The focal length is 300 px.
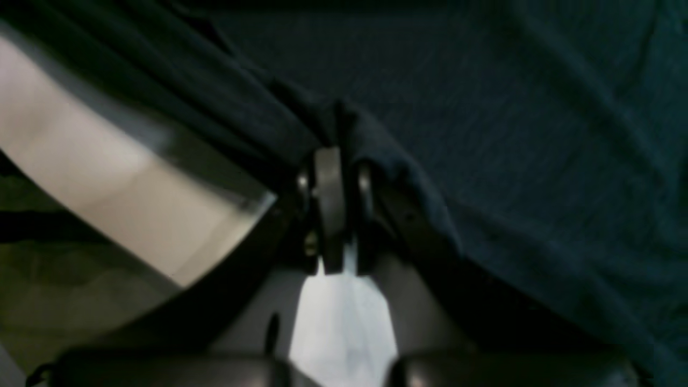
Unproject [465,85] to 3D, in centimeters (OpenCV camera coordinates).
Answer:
(6.8, -6.1, 16.6)

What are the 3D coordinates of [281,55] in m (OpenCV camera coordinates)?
(-0.035, -0.078, 0.164)

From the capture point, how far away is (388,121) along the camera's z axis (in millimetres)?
163

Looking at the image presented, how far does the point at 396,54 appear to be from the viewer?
16.5cm

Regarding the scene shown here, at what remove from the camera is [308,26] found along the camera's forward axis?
0.17 meters

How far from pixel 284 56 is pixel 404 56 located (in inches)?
2.64

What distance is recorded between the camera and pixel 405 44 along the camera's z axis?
165 mm

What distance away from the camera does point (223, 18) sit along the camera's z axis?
0.544ft

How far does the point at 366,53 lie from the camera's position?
0.17 metres

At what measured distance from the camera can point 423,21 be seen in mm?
164

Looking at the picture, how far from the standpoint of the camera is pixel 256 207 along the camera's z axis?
16.0 centimetres

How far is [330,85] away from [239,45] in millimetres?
56

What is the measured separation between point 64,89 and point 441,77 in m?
0.21

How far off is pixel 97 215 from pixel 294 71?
0.14 m

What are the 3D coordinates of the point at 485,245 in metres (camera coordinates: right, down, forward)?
(0.075, 0.028, 0.157)

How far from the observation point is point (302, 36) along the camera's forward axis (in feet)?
0.54

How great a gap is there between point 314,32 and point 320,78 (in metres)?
0.03

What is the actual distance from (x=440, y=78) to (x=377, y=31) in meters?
0.04
